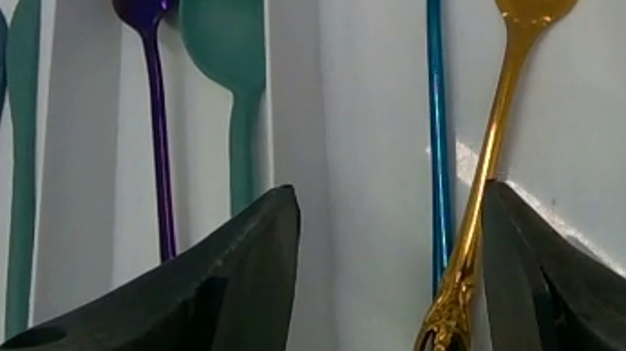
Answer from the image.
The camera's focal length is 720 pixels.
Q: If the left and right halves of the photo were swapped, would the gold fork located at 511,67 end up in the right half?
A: no
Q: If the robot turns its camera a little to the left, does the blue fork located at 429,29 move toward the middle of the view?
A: no
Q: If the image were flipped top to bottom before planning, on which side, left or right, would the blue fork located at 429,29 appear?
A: right
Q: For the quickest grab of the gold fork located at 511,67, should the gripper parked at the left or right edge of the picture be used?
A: right
